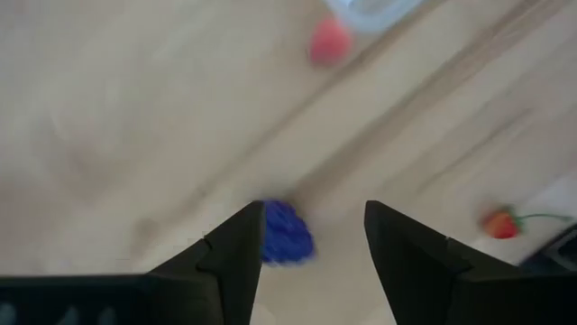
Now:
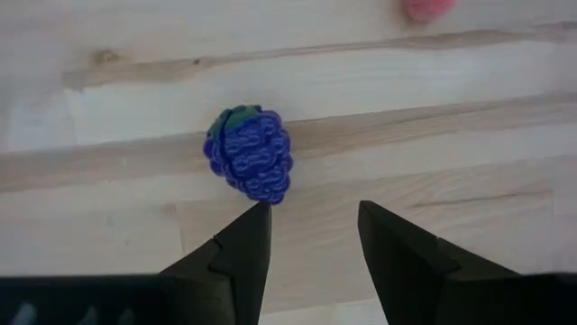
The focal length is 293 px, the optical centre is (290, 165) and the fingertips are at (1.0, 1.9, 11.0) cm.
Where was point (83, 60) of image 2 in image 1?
[132, 234]
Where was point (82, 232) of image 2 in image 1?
out of view
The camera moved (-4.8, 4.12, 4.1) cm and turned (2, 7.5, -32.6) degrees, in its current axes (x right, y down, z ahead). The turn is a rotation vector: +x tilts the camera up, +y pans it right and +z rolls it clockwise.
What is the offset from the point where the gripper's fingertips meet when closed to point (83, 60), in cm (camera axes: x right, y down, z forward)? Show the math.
Same point in image 1: (132, 234)
Lens distortion: small
Corrected for the turn = (132, 234) rotated by (-2, -7.5, 32.6) degrees = (63, 134)
Shift in y = 134 - 60 = 74 px
Pixels from centre = 134 - 165 = -31 px
Depth = (focal length * move down - pixels from centre * move ahead) / shift = (293 * 4.12 - (-31) * 4.1) / 74 = (1207.16 - (-127.1)) / 74 = 1334.26 / 74 = 18.0 cm
Right of the camera: about -12.9 cm
Down from the camera: about -6.5 cm
Offset = (right, down, depth) - fingertips = (-12.9, -6.5, 18.0) - (1.0, 1.9, 11.0) = (-13.9, -8.4, 7.0) cm
Between the fingers? no
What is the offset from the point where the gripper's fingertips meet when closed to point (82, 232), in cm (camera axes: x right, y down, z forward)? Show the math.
Same point in image 1: out of view, so can't triangulate
Depth: about 20.2 cm
Right of the camera: about -14.6 cm
Down from the camera: about 4.7 cm
Offset = (right, down, depth) - fingertips = (-14.6, 4.7, 20.2) - (1.0, 1.9, 11.0) = (-15.6, 2.8, 9.2) cm
Between the fingers? no
